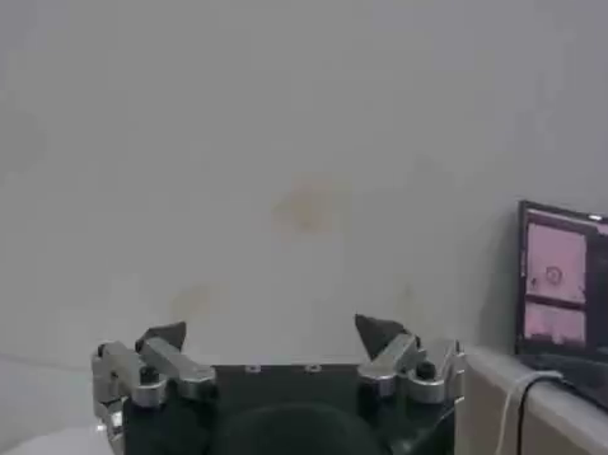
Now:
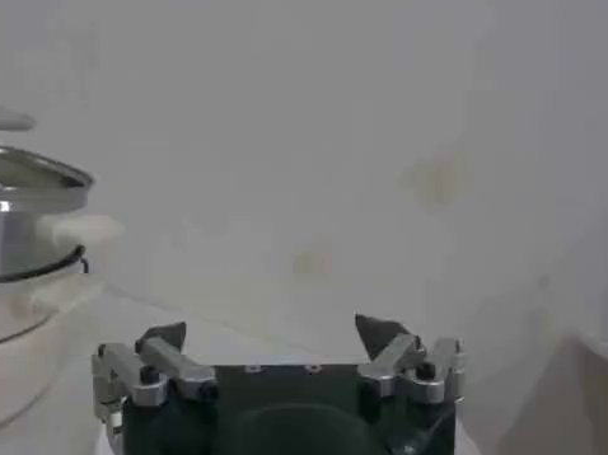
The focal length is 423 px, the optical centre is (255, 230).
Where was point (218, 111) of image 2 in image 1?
[79, 154]
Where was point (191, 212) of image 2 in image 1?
[59, 260]
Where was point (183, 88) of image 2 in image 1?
[40, 132]
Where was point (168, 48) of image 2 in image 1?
[20, 92]
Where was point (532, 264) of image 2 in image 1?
[396, 280]
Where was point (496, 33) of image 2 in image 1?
[339, 71]
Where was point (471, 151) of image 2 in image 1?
[330, 180]
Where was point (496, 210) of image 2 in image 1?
[359, 232]
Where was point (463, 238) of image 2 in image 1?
[332, 261]
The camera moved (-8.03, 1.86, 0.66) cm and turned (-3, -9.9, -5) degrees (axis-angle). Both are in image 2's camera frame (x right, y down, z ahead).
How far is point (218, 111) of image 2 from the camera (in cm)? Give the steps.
In image 1: (79, 154)
Lens distortion: small
Corrected for the turn = (79, 154) rotated by (3, 9.9, 5) degrees = (166, 124)
Shift in x = 166 - 218 = -52 px
Pixels from centre = 166 - 255 = -89 px
Depth = (focal length * move right - pixels from centre * move ahead) / shift = (423 * (-8.03) - (-89) * 0.66) / (-52) = (-3396.69 - (-58.74)) / (-52) = -3337.95 / (-52) = 64.2 cm
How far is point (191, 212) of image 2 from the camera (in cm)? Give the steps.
In image 1: (59, 260)
Lens distortion: small
Corrected for the turn = (59, 260) rotated by (3, 9.9, 5) degrees = (141, 224)
Shift in x = 141 - 191 = -50 px
Pixels from centre = 141 - 255 = -114 px
Depth = (focal length * move right - pixels from centre * move ahead) / shift = (423 * (-8.03) - (-114) * 0.66) / (-50) = (-3396.69 - (-75.24)) / (-50) = -3321.45 / (-50) = 66.4 cm
